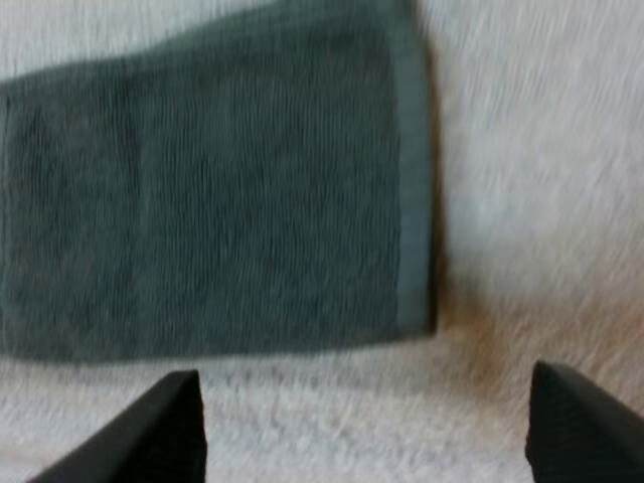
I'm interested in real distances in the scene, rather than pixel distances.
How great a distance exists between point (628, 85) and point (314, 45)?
0.122 meters

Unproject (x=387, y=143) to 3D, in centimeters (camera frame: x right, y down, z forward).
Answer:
(2.3, -4.3, 24.4)

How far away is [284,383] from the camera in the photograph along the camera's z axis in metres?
0.265

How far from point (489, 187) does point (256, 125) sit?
4.00 inches

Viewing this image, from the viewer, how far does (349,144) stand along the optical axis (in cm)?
24.8

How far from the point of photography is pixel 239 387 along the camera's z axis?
0.272m

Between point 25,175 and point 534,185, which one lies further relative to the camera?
point 25,175

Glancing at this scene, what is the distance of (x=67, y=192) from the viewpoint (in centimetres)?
30.4

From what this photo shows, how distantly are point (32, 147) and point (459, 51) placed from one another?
0.214 m

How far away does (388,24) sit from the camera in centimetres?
24.8

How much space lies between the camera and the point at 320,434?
258mm

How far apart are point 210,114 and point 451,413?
0.163m

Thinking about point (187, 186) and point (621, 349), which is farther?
point (187, 186)

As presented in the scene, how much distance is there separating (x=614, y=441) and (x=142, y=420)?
64 millimetres

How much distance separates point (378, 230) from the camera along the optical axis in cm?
24.2

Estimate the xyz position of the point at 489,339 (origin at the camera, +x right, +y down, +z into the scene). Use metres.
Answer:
(0.062, 0.034, 0.236)

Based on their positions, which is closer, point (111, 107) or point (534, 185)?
point (534, 185)

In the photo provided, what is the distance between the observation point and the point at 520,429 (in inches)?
9.06

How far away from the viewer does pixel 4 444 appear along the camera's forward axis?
1.044 ft

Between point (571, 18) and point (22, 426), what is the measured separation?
315 millimetres

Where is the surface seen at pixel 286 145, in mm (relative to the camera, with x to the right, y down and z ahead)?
(-18, -45, 259)
